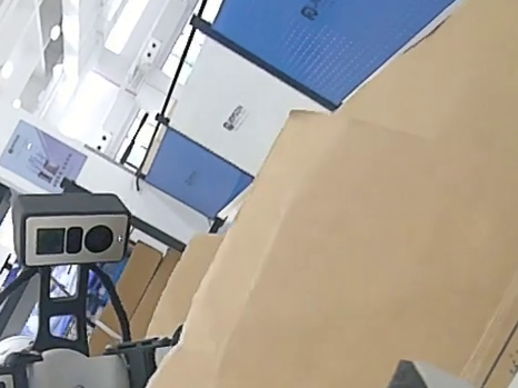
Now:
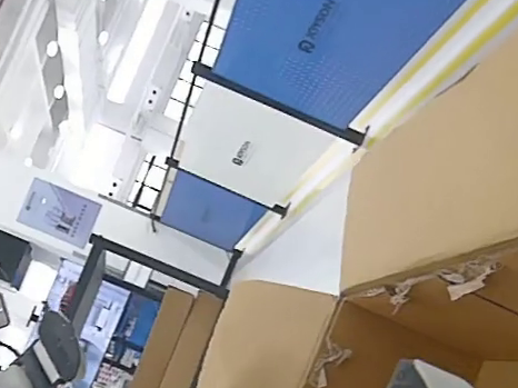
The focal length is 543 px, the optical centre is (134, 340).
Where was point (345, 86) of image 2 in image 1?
[343, 59]
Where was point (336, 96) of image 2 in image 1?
[333, 68]
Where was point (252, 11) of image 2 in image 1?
out of view
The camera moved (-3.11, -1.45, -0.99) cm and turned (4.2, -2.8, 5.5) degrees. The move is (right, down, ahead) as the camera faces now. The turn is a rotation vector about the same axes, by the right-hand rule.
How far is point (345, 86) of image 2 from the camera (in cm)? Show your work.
Same point in image 1: (343, 59)
Lens distortion: too large to triangulate
Depth by eye ≈ 294.7 cm
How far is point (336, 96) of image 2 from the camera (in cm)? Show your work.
Same point in image 1: (333, 68)
Lens distortion: too large to triangulate
Depth by eye ≈ 305.3 cm
